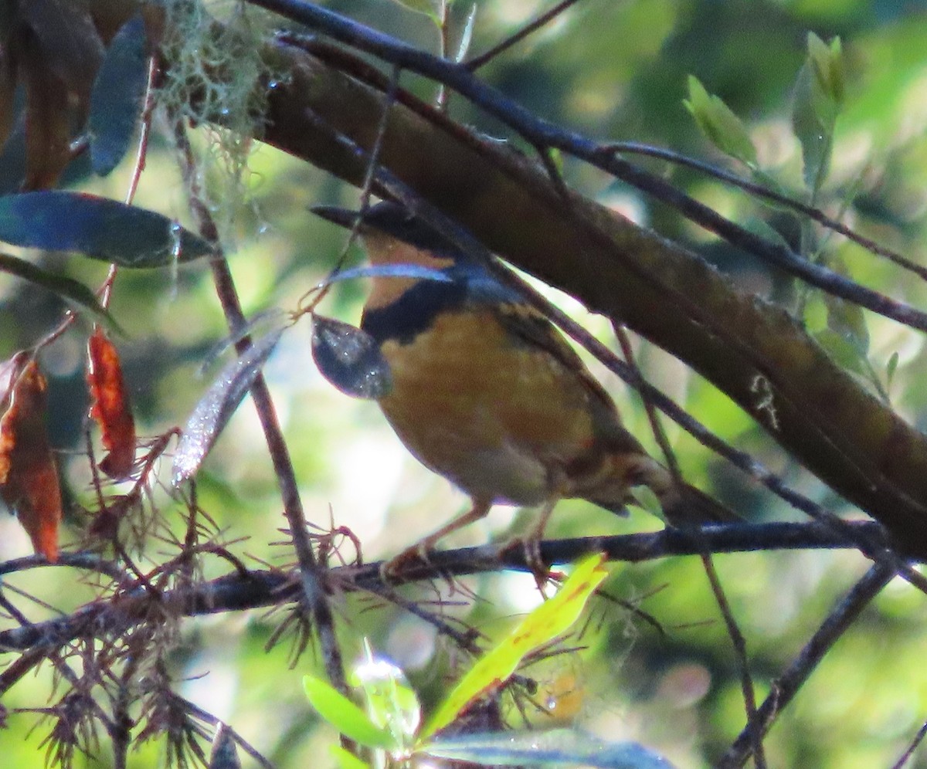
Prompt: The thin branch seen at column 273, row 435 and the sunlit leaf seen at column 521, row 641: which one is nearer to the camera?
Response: the sunlit leaf

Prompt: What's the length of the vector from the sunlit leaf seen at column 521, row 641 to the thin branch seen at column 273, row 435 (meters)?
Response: 0.171 m

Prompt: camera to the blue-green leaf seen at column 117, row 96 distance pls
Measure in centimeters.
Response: 77.3 cm

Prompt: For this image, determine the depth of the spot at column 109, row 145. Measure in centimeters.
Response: 76.2 cm

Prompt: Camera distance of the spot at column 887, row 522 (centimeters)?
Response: 91.6 cm

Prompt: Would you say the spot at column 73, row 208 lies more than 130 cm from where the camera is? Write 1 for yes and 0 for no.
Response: 0

